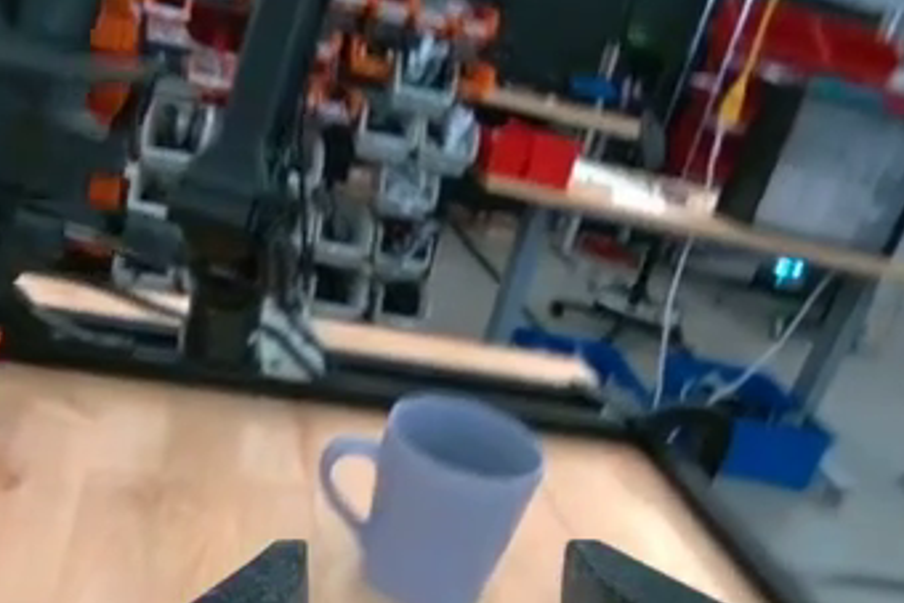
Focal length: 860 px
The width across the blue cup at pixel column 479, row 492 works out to 109 mm.
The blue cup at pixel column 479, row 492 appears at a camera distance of 434 mm.
